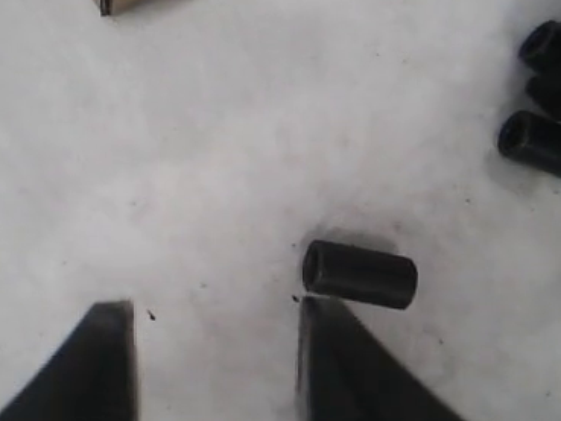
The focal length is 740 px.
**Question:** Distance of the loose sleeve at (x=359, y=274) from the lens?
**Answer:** roughly 25.4 centimeters

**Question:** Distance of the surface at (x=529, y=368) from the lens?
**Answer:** roughly 28.8 centimeters

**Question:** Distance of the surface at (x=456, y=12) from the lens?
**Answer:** roughly 28.2 centimeters

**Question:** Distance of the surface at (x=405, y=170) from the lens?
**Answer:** roughly 27.5 centimeters

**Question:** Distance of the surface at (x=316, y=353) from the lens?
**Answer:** roughly 10.3 centimeters

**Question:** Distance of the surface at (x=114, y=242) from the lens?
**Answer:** roughly 24.6 centimeters

